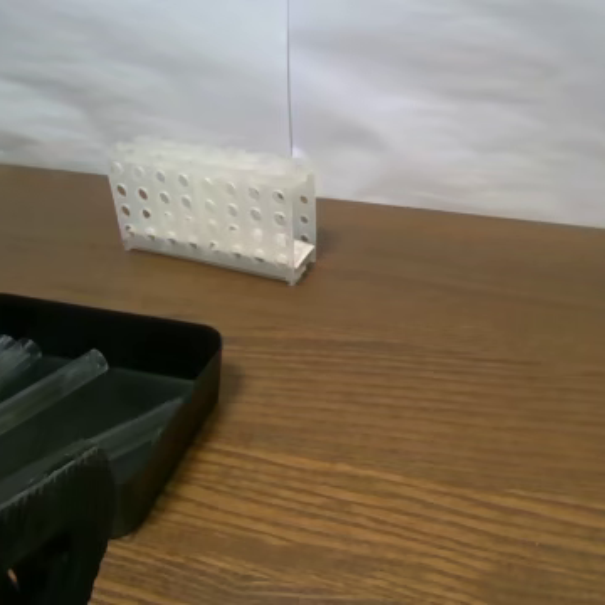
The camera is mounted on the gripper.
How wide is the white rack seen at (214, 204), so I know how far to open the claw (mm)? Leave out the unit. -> 100
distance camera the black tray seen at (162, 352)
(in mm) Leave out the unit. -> 360
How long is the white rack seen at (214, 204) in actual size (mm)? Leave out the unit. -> 182
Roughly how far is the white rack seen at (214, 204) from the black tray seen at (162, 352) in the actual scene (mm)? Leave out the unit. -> 158
